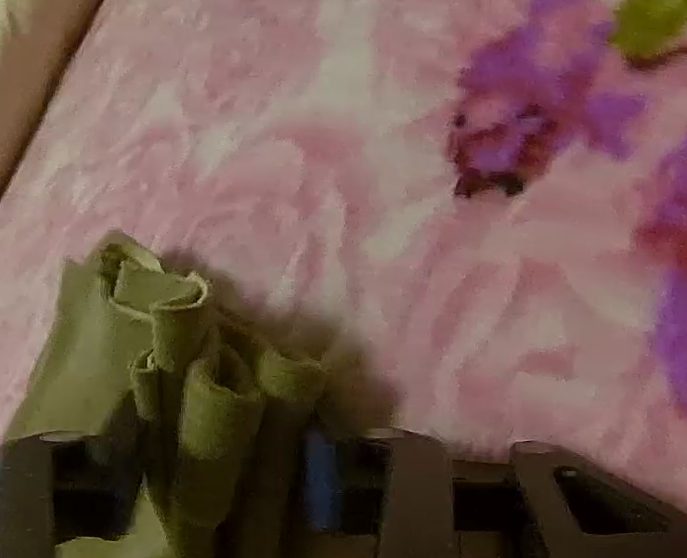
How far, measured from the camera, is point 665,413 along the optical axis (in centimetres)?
9.7

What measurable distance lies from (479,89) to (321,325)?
6.9 centimetres

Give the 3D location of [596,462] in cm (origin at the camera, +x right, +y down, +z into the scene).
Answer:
(4.1, 2.9, 10.3)

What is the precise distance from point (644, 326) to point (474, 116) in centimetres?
7.2

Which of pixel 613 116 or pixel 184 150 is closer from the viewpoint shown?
pixel 613 116

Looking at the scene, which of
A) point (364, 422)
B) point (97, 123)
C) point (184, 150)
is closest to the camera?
point (364, 422)

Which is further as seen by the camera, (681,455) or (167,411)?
(167,411)

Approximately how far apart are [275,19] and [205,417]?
0.676 ft

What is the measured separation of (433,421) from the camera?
0.132 metres

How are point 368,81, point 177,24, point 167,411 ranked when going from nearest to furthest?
1. point 167,411
2. point 368,81
3. point 177,24

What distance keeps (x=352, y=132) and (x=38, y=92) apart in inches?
21.97

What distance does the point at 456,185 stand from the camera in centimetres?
15.5

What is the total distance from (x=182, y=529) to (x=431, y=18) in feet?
0.487

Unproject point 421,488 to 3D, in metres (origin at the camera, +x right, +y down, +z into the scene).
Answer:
(0.011, 0.027, 0.086)

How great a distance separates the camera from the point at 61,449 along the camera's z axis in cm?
9.0

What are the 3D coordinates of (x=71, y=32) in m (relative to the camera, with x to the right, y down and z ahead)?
(-0.274, -0.254, 0.644)

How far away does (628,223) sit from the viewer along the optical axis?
0.116m

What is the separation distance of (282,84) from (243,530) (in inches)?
6.64

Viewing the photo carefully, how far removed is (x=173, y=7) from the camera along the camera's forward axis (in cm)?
41.6

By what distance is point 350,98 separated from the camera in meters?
0.205

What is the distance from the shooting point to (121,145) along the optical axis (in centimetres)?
38.1

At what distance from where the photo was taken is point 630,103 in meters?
0.124
